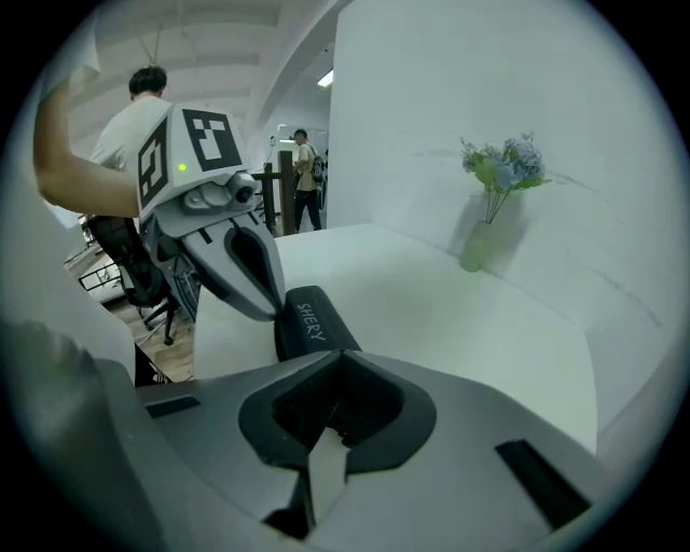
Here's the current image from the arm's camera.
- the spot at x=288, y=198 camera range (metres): 1.702
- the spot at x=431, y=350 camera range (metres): 0.179
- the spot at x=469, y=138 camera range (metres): 0.293
